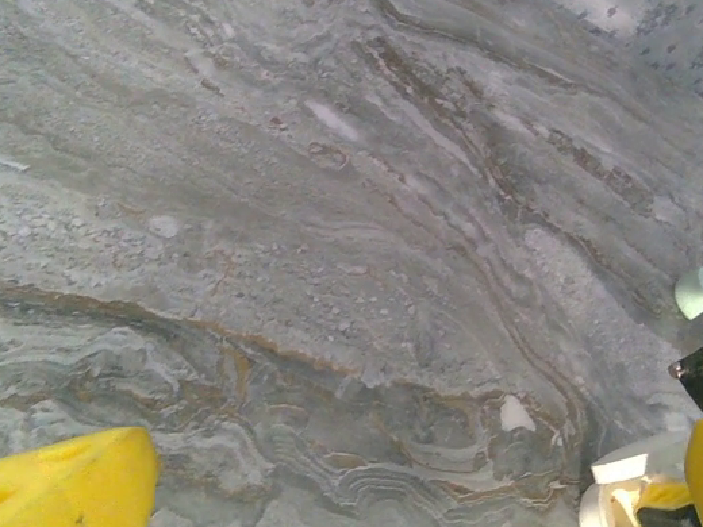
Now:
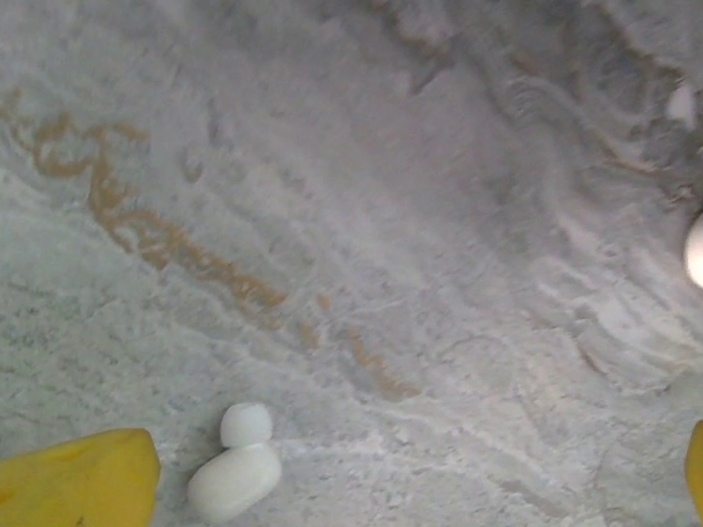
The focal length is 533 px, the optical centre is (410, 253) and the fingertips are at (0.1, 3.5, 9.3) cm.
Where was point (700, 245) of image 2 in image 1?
out of view
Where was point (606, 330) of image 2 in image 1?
out of view
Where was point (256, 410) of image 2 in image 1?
out of view
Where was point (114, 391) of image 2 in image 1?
out of view
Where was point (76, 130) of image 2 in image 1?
out of view
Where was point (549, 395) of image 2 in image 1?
out of view
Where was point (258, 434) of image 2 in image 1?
out of view
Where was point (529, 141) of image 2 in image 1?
[374, 519]
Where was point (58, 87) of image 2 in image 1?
out of view
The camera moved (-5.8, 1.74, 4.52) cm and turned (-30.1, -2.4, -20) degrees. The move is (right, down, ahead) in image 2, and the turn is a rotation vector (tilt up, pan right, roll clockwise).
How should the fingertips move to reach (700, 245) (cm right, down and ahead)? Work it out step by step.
Match in image 1: out of view, so can't triangulate
Depth by eye ≈ 22.8 cm
Right of the camera = (x - centre x) × depth / focal length = (700 - 410) × 22.8 / 533 = 12.4 cm
Down from the camera = (y - centre y) × depth / focal length = (245 - 253) × 22.8 / 533 = -0.3 cm
Offset = (right, down, depth) - fingertips = (12.4, -0.3, 22.8) - (0.1, 3.5, 9.3) = (12.3, -3.8, 13.5) cm
Would the fingertips close on that exact spot? no
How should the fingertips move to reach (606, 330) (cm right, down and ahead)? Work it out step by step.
Match in image 1: out of view, so can't triangulate
Depth by eye ≈ 21.3 cm
Right of the camera = (x - centre x) × depth / focal length = (606 - 410) × 21.3 / 533 = 7.8 cm
Down from the camera = (y - centre y) × depth / focal length = (330 - 253) × 21.3 / 533 = 3.1 cm
Offset = (right, down, depth) - fingertips = (7.8, 3.1, 21.3) - (0.1, 3.5, 9.3) = (7.7, -0.4, 12.0) cm
Would the fingertips close on that exact spot? no
